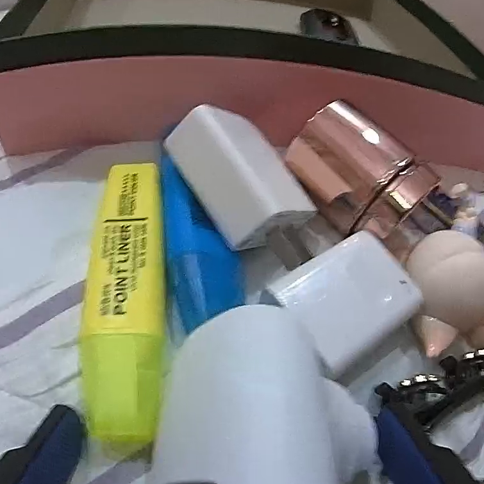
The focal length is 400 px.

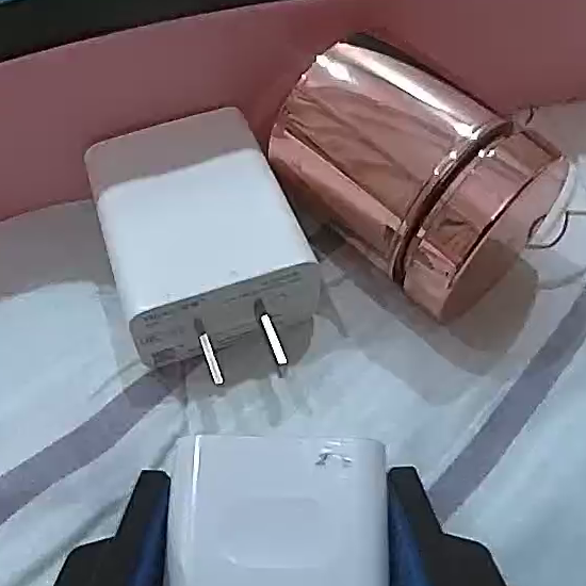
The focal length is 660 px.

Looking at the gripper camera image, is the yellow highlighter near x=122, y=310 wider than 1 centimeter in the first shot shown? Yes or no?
yes
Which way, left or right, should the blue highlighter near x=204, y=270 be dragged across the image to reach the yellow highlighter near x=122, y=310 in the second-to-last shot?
left
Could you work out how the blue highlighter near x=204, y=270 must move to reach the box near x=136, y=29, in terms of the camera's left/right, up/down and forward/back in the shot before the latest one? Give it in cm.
left: 2.7 centimeters, up: 9.2 centimeters and back: 0.4 centimeters
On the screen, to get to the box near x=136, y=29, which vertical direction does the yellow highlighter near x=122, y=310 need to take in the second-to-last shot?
up
